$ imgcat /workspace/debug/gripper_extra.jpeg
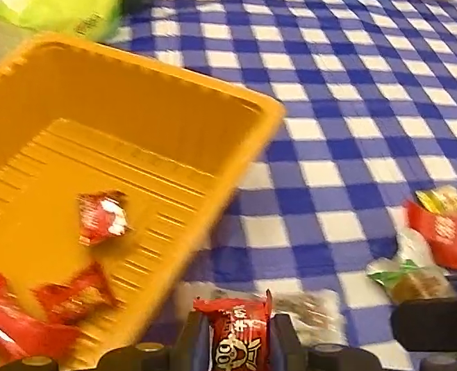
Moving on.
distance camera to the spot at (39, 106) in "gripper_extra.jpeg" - 0.40 meters
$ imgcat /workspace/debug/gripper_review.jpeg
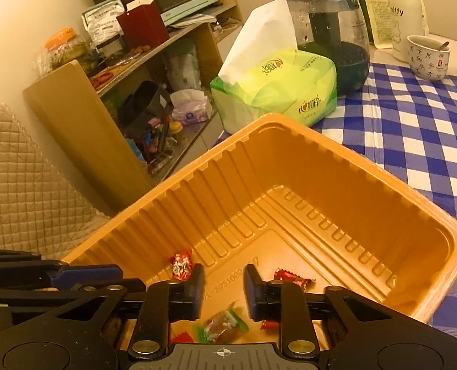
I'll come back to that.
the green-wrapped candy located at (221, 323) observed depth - 0.18 meters
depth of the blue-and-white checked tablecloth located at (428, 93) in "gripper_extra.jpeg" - 0.51 meters
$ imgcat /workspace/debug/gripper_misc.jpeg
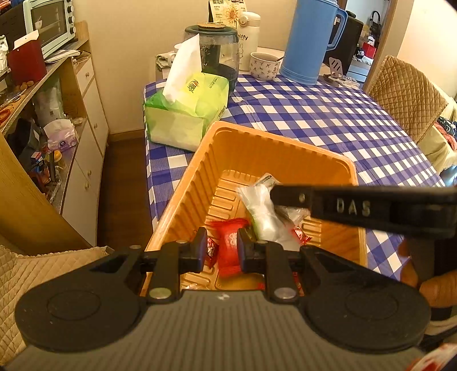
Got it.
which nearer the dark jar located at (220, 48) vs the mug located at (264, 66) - the dark jar
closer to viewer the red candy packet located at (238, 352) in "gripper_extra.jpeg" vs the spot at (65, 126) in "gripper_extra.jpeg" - the red candy packet located at (238, 352) in "gripper_extra.jpeg"
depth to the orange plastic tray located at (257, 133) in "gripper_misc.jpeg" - 0.28 meters
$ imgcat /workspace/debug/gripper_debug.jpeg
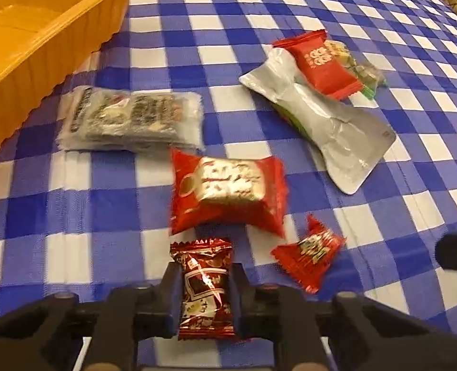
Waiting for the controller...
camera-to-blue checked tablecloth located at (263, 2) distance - 0.34 meters
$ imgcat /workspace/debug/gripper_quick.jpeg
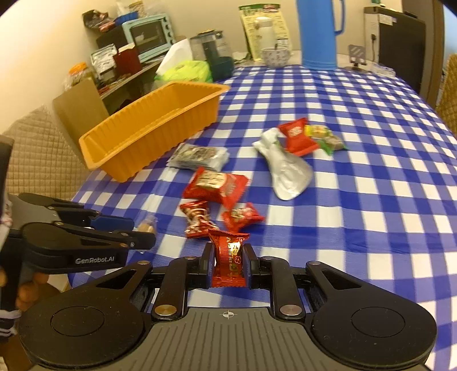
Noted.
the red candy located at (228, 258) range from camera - 0.13 meters
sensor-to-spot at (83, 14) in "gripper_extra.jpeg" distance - 0.45 meters
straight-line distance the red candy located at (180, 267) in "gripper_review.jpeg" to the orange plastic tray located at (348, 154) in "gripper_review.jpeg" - 0.17 meters
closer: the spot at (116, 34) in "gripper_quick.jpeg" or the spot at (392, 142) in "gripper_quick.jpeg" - the spot at (392, 142) in "gripper_quick.jpeg"
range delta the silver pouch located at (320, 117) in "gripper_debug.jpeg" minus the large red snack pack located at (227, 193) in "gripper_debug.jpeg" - 0.05 meters
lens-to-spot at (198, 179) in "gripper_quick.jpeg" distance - 0.25 meters
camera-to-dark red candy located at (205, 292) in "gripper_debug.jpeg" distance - 0.14 meters
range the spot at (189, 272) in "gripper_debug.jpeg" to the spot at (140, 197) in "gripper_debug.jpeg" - 0.06 meters
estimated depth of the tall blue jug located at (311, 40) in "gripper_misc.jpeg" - 0.48 meters
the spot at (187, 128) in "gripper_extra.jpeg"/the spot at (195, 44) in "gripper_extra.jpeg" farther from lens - the spot at (195, 44) in "gripper_extra.jpeg"
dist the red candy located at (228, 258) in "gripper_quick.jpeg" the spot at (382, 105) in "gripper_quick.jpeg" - 0.48 meters
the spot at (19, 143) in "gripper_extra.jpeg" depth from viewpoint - 0.39 meters
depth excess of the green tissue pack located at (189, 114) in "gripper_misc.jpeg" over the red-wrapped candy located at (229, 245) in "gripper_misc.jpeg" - 0.07 meters
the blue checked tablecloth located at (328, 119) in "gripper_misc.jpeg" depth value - 0.45 meters
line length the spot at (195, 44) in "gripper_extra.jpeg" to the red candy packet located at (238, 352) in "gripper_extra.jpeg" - 0.43 meters
